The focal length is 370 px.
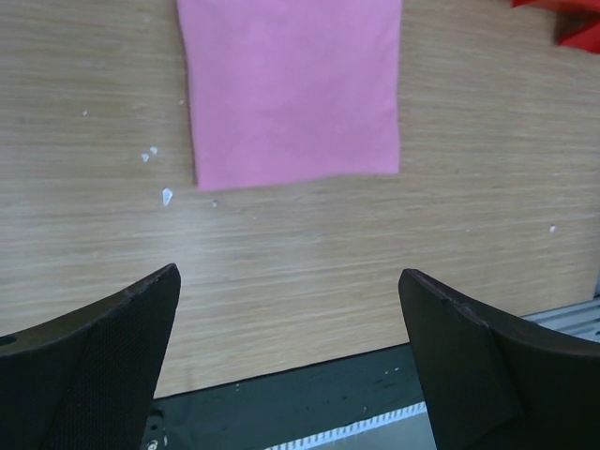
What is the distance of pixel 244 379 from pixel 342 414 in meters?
0.164

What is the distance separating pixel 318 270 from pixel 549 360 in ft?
1.252

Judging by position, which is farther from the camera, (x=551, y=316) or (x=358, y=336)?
(x=551, y=316)

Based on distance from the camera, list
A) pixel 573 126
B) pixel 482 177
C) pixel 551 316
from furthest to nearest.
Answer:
pixel 551 316 → pixel 573 126 → pixel 482 177

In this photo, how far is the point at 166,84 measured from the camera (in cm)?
33.3

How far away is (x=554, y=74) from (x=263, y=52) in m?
0.435

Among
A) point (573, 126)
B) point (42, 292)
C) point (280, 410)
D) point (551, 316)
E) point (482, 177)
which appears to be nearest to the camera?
point (42, 292)

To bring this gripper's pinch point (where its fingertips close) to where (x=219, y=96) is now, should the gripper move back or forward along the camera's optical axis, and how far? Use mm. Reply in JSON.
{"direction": "forward", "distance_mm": 185}

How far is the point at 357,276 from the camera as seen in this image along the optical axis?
1.534 feet

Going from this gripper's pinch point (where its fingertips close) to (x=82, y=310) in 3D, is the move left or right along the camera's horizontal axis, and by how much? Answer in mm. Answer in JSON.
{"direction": "left", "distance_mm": 53}

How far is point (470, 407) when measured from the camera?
0.090m

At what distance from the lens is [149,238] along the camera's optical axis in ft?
1.177

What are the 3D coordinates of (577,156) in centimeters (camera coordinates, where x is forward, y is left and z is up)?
(57.9, -43.9, 11.3)

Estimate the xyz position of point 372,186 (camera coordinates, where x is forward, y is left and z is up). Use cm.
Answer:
(44.4, -8.6, 4.9)

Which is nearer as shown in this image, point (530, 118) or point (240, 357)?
point (240, 357)

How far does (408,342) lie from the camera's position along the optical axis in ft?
1.741

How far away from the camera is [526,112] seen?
51.4 cm

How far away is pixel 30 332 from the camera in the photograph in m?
0.079

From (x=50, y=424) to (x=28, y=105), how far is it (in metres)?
0.318

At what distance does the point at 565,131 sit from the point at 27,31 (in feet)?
2.212

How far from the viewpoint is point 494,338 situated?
0.080 m

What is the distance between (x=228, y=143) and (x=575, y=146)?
55.0 cm

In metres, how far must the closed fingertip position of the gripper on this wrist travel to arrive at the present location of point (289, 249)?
0.272

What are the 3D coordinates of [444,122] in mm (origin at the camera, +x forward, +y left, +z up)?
(464, -182, 133)

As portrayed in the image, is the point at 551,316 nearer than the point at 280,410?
No

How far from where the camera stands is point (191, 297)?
0.390 meters

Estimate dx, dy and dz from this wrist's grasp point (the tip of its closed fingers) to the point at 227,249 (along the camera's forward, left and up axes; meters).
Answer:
(0.243, 0.075, -0.006)
